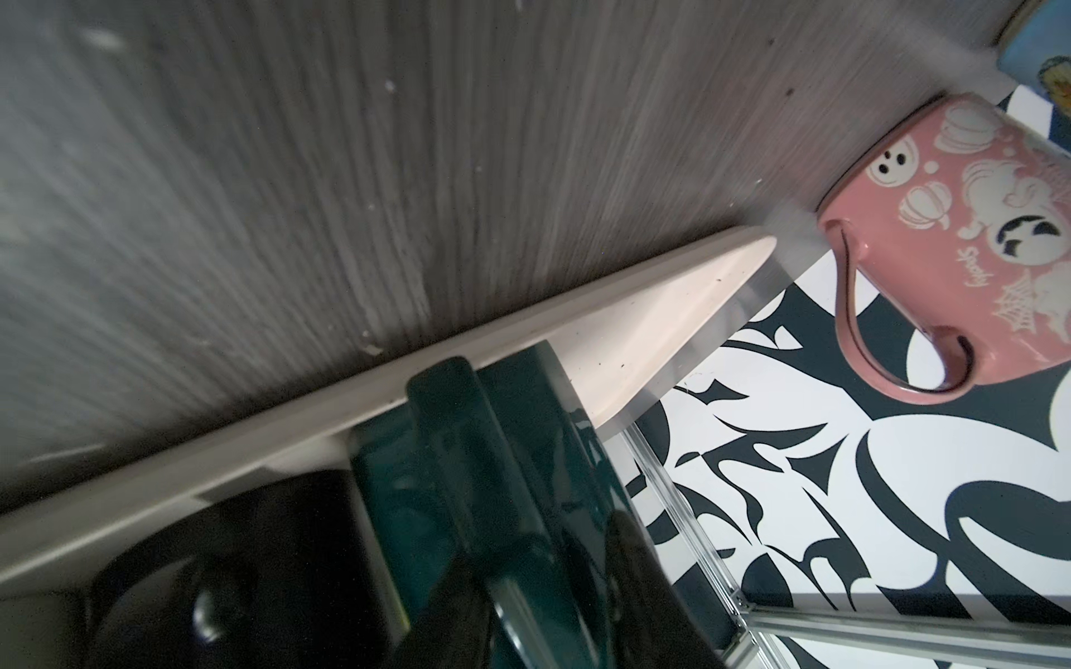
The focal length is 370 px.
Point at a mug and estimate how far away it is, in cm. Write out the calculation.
Location: (946, 214)
Opposite edges: (930, 104), (976, 384)
Span in the image = √((976 - 930)² + (384 - 104)²) = 284 px
True span ≈ 12.8 cm
Depth = focal length × true span / span in the image = 370 × 12.8 / 284 = 16.7 cm
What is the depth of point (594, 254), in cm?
12.6
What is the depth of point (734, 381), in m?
0.614
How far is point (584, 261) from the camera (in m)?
0.127
